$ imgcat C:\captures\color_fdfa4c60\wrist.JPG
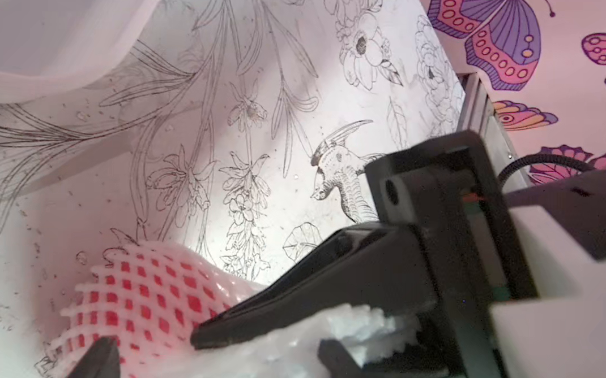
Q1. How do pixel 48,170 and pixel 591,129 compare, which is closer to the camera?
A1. Pixel 48,170.

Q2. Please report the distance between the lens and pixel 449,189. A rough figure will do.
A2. 13 centimetres.

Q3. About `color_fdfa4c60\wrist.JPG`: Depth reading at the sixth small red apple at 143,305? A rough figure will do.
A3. 15 centimetres.

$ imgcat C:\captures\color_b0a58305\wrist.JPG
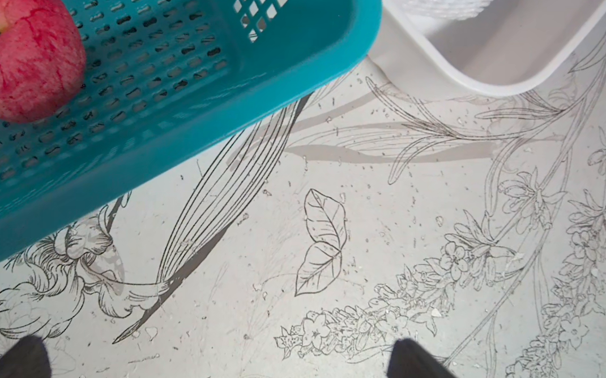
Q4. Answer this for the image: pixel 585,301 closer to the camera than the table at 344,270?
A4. Nope.

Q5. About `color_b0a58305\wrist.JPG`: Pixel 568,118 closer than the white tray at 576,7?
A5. Nope.

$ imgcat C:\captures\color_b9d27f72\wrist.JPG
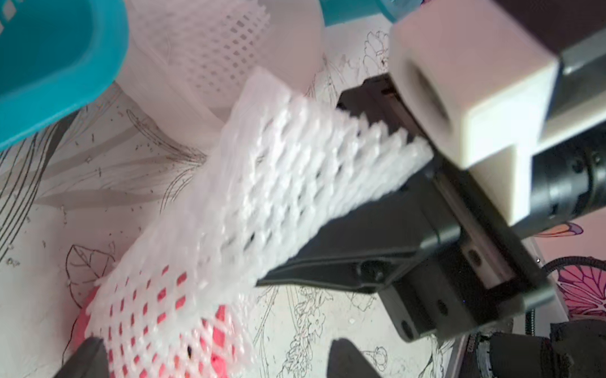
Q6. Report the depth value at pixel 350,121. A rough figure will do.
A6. 12 centimetres.

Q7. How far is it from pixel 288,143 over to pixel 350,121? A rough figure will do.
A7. 2 centimetres.

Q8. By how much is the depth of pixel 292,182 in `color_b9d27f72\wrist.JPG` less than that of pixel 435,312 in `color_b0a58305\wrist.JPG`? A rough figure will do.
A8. 17 centimetres.

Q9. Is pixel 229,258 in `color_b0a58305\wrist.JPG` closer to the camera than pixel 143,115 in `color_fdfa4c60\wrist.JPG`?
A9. Nope.

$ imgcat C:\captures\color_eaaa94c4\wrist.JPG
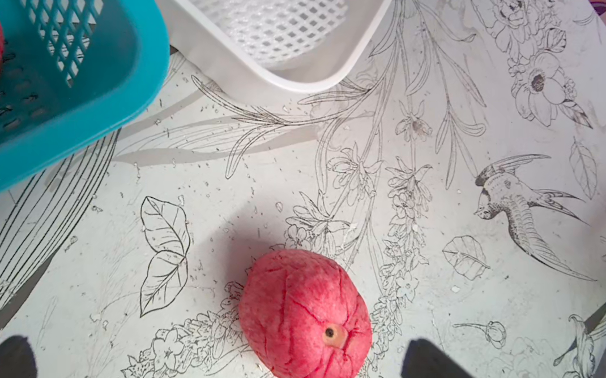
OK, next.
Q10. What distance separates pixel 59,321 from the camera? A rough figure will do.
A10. 19 centimetres.

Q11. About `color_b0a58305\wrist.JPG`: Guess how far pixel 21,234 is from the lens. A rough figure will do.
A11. 12 centimetres.

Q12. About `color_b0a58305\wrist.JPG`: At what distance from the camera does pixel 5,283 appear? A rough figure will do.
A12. 20 centimetres.

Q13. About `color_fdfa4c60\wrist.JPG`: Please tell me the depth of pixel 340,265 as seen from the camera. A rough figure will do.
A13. 13 centimetres.

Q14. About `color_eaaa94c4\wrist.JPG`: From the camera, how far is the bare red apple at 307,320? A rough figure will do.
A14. 21 centimetres.

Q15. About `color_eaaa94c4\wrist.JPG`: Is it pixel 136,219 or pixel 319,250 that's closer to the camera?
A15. Pixel 136,219.

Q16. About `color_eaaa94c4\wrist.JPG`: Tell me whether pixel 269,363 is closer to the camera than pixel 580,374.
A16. Yep.

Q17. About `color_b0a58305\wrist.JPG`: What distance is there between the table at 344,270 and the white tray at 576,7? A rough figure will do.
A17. 21 centimetres.

